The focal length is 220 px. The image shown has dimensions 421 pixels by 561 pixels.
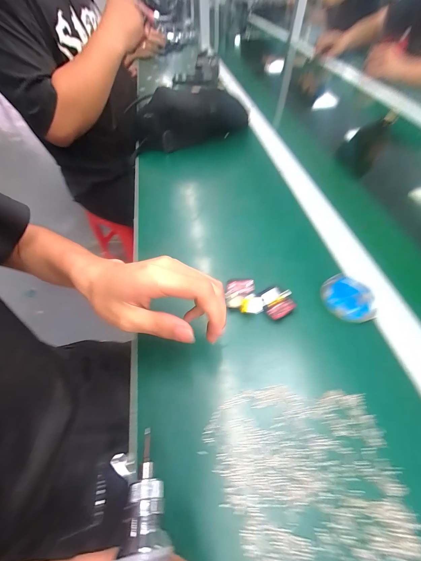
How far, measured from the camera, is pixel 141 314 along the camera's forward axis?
0.583 ft

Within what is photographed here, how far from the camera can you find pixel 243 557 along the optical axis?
0.17m

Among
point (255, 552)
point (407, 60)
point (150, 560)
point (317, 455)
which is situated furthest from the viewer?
point (407, 60)

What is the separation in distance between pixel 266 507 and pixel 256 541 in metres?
0.02

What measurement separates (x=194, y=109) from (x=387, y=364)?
54.1cm

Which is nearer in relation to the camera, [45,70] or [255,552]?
[255,552]

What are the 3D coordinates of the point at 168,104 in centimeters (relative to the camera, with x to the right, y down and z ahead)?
(-8.7, -36.9, 46.8)

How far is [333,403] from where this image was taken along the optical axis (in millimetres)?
225

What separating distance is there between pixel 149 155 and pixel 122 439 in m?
0.54

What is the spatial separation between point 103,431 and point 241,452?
0.719 feet

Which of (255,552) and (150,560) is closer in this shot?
(150,560)

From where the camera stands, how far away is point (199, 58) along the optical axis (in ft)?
2.60

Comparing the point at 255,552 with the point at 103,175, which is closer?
the point at 255,552

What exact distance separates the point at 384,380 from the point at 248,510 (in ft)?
0.66

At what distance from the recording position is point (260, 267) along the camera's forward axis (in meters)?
0.35

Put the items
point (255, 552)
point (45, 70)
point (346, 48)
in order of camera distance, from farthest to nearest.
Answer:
point (346, 48) → point (45, 70) → point (255, 552)

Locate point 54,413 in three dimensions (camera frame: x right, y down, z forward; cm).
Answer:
(-21.9, 18.7, 31.3)

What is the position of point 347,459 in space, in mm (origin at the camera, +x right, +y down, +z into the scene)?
(124, 161, 201)

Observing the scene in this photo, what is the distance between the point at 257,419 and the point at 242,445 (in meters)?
0.03

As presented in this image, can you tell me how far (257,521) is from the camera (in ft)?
0.59

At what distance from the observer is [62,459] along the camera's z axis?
0.943 feet

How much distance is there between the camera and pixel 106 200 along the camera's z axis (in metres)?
0.74

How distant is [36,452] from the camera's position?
285mm
